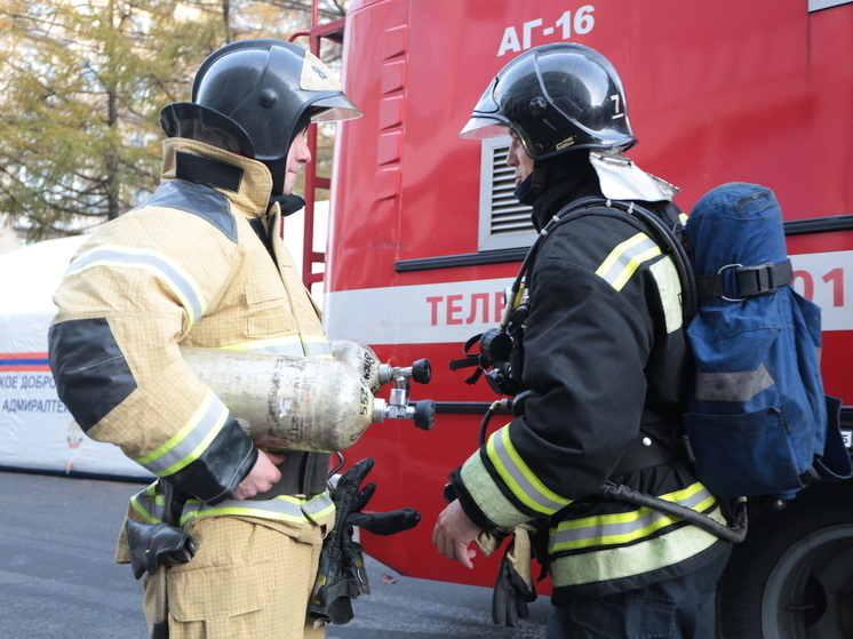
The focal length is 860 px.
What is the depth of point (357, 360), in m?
2.342
